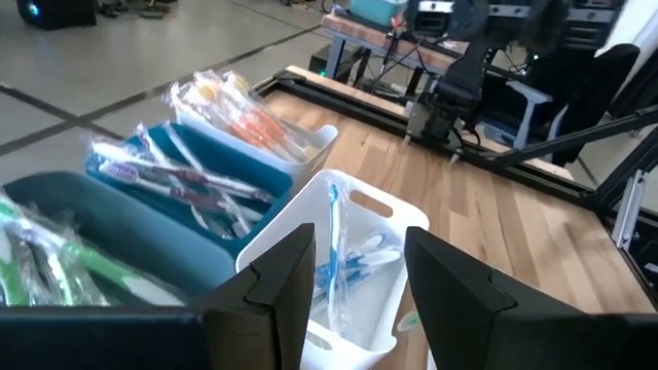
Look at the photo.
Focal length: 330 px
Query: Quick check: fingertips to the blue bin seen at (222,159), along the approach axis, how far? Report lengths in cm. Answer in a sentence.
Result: The axial distance from the jaws to the blue bin seen at (222,159) is 30.2 cm.
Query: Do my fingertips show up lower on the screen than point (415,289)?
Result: No.
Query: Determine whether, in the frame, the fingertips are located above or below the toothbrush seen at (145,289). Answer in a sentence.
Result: The fingertips appear above the toothbrush seen at (145,289) in the frame.
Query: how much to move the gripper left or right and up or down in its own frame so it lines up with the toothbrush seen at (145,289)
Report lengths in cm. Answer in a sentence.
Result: To center the toothbrush seen at (145,289) on the tool axis, the gripper moves 16.2 cm left and 11.4 cm down.
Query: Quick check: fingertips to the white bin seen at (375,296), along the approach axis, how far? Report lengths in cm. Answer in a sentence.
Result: The axial distance from the jaws to the white bin seen at (375,296) is 19.7 cm.
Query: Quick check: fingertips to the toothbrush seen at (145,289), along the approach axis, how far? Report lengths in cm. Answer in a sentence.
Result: The axial distance from the jaws to the toothbrush seen at (145,289) is 12.7 cm.
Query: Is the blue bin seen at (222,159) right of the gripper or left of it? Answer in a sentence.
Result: With respect to the fingers, the blue bin seen at (222,159) is located on the left.
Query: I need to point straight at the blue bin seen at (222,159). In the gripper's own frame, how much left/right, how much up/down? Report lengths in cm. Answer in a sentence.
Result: Aligning the claw with the blue bin seen at (222,159) in the end effector's frame takes 14.6 cm left and 5.3 cm down.
